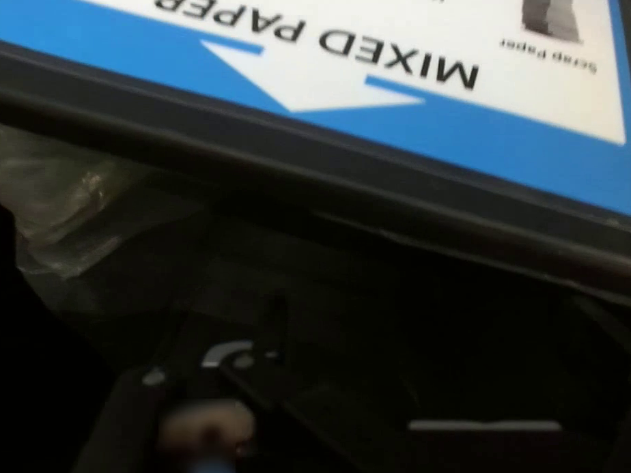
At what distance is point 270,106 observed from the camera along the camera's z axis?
0.660 ft

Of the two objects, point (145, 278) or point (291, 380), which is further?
point (145, 278)

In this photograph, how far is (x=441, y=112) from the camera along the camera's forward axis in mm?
208

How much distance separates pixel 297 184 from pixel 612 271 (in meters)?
0.118

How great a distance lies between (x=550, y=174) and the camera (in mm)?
193

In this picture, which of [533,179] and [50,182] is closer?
[533,179]

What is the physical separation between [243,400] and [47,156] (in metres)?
0.239

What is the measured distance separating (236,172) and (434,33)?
0.125 m

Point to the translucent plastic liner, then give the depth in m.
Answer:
(55,198), 0.306 m

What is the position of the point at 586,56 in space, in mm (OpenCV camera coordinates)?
(133, -88, 242)

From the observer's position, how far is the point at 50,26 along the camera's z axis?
0.219m

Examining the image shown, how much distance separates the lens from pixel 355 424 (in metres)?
0.087

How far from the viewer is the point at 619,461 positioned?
0.244ft

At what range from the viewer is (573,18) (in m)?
0.263

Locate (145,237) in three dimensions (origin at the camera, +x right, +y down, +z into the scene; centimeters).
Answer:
(-13.4, 0.1, 40.0)

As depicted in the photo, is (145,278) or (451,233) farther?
(145,278)

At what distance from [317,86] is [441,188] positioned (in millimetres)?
70

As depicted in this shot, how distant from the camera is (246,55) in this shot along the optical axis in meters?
0.218
